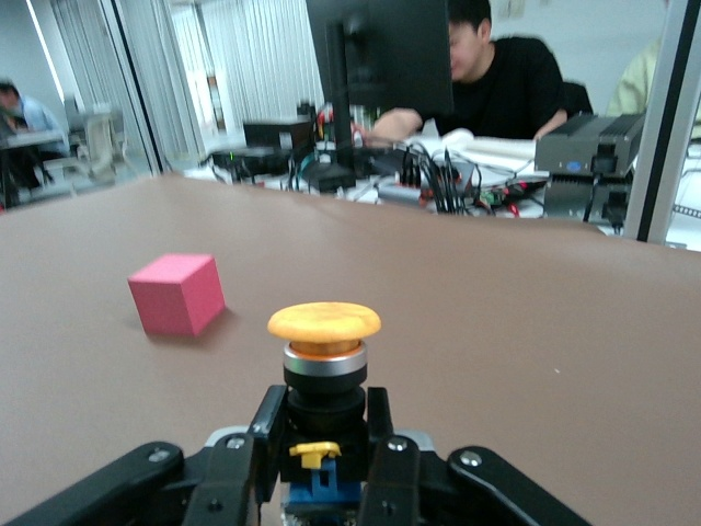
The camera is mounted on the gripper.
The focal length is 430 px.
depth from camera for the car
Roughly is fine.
can't see any car
